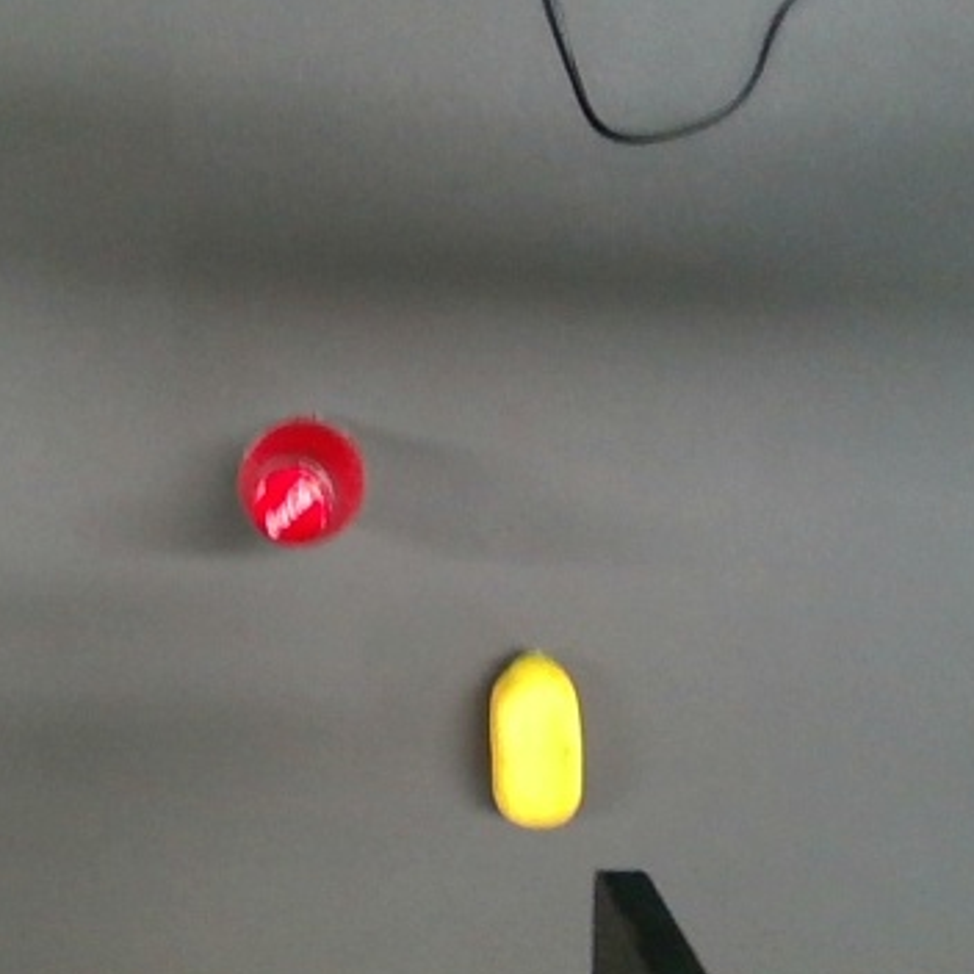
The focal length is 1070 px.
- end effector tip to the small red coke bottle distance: 21.5 cm.
